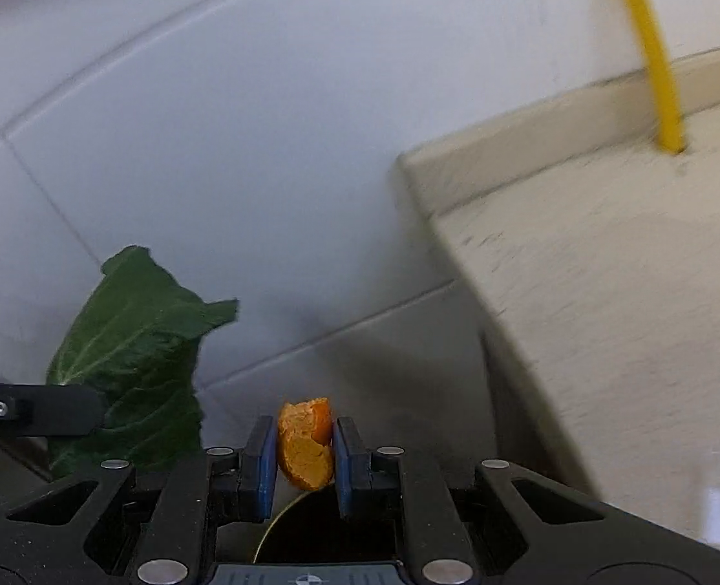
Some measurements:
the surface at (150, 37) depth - 21.4 cm
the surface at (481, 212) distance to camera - 29.4 cm
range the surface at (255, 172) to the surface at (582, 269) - 19.3 cm
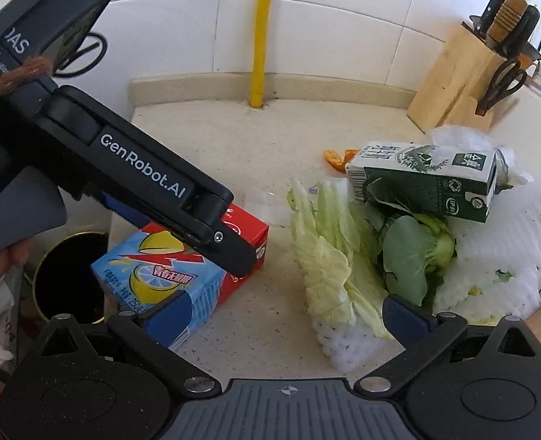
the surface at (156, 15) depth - 33.1 cm
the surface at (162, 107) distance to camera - 40.9 cm
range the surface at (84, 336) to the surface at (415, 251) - 18.4 cm
